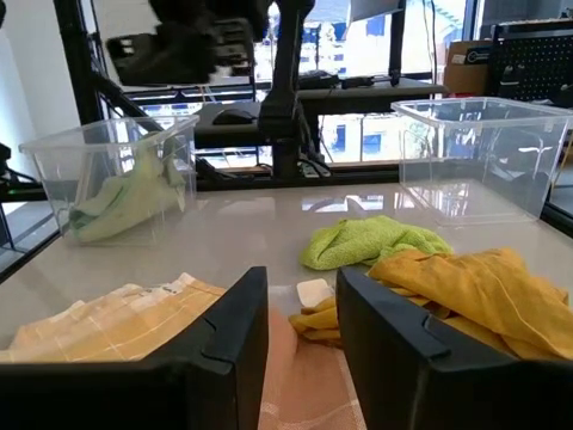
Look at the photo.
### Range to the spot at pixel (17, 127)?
The spot at pixel (17, 127) sits about 305.3 centimeters away.

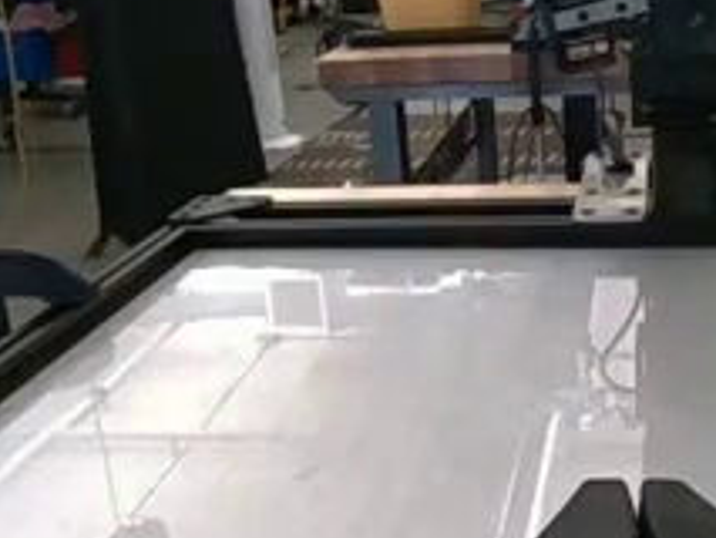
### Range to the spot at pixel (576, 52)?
The spot at pixel (576, 52) sits about 57.1 centimeters away.

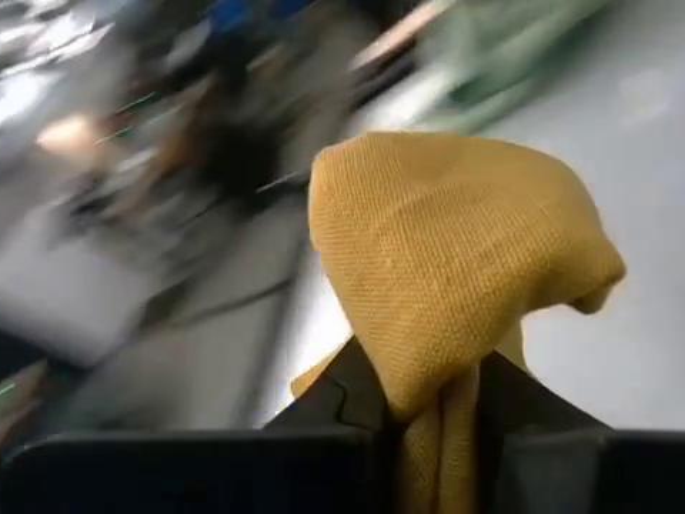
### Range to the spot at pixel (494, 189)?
The spot at pixel (494, 189) sits about 8.2 centimeters away.

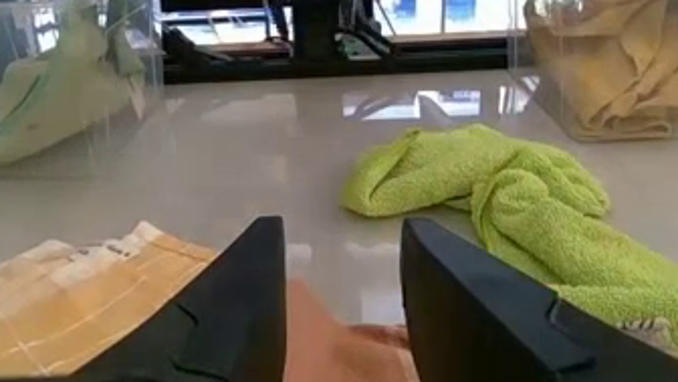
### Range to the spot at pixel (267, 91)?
The spot at pixel (267, 91) sits about 71.1 centimeters away.

